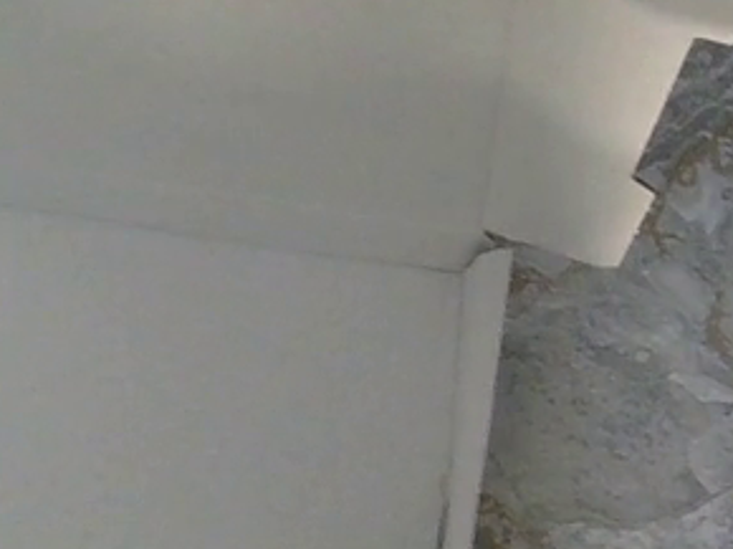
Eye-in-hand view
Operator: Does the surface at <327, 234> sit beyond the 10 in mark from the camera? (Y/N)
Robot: N
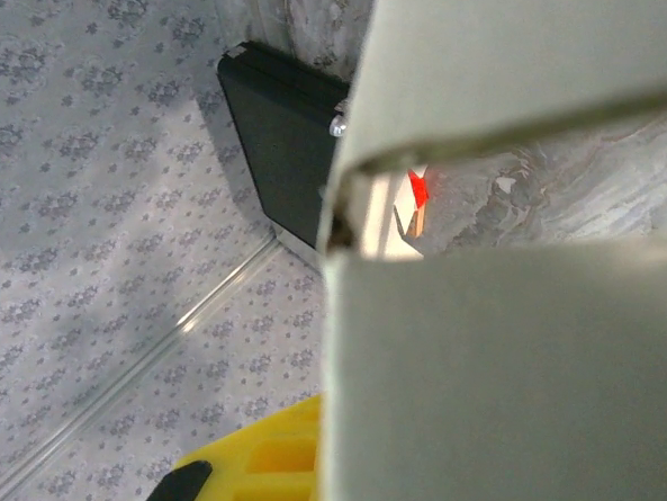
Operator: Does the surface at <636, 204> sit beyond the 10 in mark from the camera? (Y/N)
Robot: Y
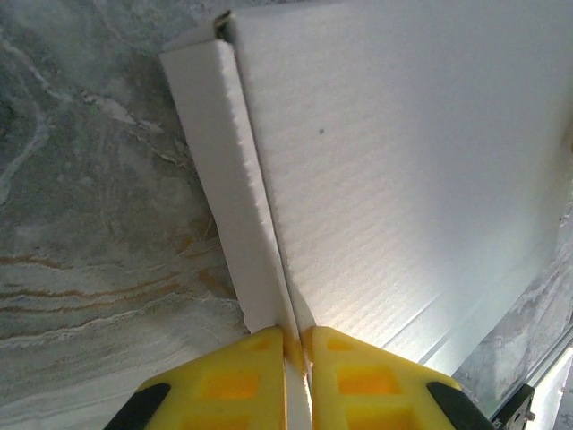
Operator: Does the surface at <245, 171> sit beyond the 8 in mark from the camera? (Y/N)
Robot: N
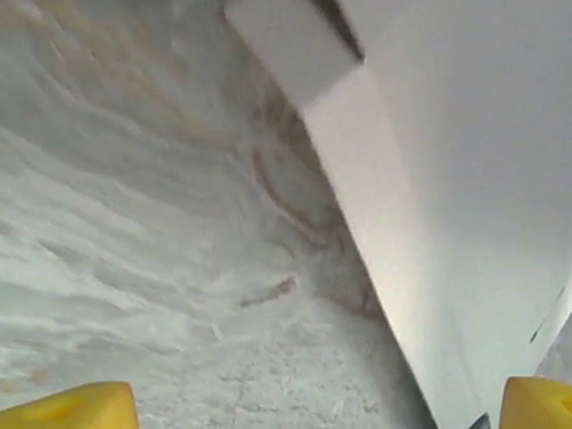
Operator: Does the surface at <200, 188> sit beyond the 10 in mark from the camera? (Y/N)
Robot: N
